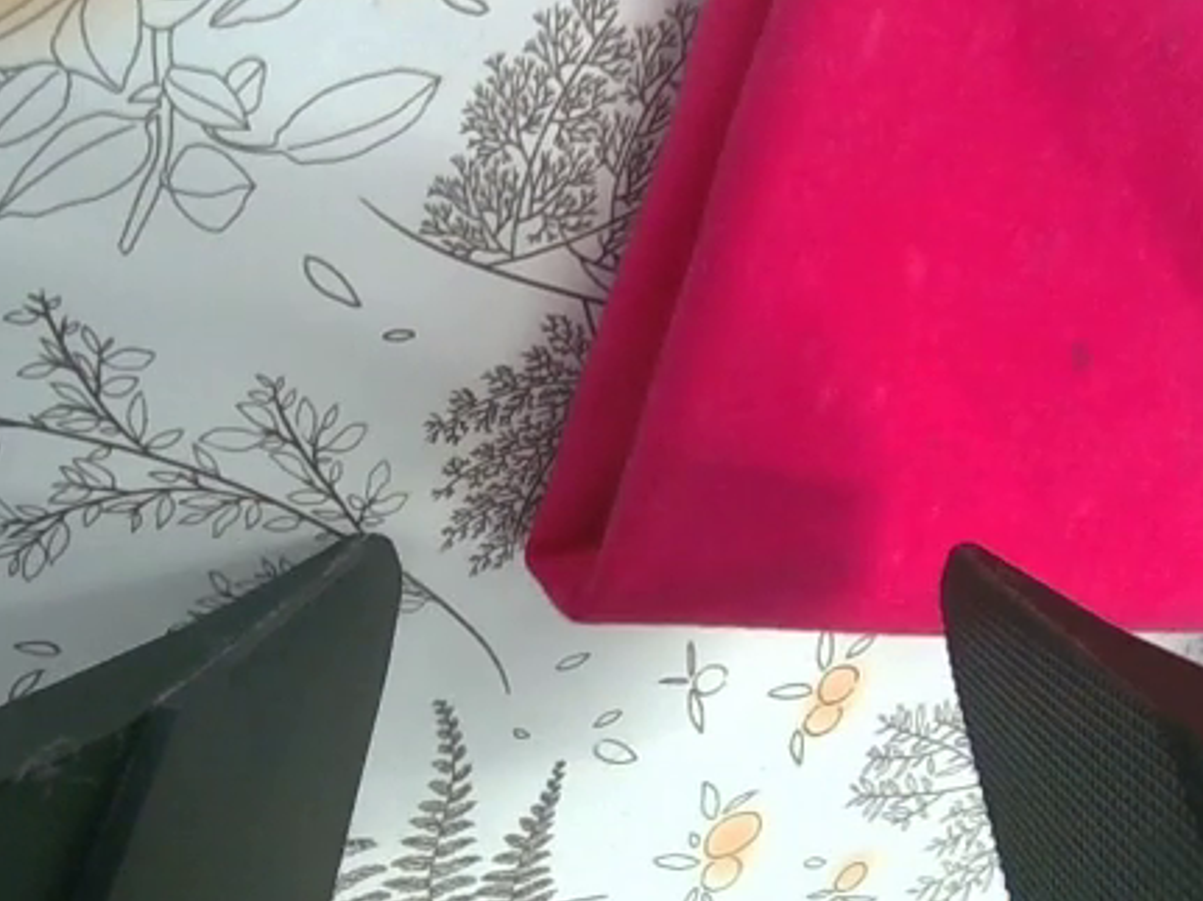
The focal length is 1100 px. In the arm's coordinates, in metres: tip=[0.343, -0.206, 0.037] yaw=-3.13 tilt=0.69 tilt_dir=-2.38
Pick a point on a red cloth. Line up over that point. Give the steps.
Red cloth: at (1112, 213)
Spot straight below the gripper: (660, 563)
Offset right in the image ≈ 0.084 m
Offset up in the image ≈ 0.038 m
Image right, in the arm's axes = (cos(yaw), sin(yaw)) = (cos(-3.13), sin(-3.13)) = (-1.000, -0.012)
Image up, in the arm's axes = (-sin(yaw), cos(yaw)) = (0.012, -1.000)
Move = offset right × image right + offset up × image up = 0.084 × (-1.000, -0.012) + 0.038 × (0.012, -1.000) = (-0.084, -0.039) m
New position = tip + move = (0.343, -0.206) + (-0.084, -0.039) = (0.259, -0.245) m
Distance to move = √((-0.084)² + (-0.039)²) = 0.093 m
Lined up before the move (within 0.02 m)? 0.093 ≥ 0.02, so no
